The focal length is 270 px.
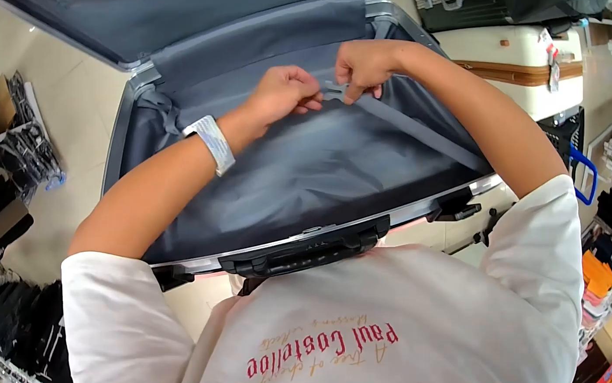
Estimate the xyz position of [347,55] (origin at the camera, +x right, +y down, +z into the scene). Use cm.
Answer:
(5.6, -17.2, 31.0)

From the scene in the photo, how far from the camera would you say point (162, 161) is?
234 mm

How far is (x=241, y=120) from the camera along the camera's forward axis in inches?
10.83

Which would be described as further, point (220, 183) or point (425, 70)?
point (220, 183)

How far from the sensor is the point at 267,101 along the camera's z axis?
0.291m

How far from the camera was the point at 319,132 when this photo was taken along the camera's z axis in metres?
0.488

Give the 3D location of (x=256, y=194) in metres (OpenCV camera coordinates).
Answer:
(-0.086, 0.006, 0.460)

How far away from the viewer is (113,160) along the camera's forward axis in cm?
37.9

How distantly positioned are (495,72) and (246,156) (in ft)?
2.869

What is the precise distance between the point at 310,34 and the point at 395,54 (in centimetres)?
32.0

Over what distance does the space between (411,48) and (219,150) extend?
0.236 m

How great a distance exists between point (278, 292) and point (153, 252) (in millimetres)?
274

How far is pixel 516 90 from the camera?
63.0 centimetres

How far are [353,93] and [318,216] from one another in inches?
7.98

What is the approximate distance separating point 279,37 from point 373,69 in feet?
0.968

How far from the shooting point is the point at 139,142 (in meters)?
0.467

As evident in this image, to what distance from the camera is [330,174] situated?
45.5 centimetres

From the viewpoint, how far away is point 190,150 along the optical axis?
0.246 m

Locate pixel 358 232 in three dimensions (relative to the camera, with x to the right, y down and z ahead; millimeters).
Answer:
(56, 44, 283)
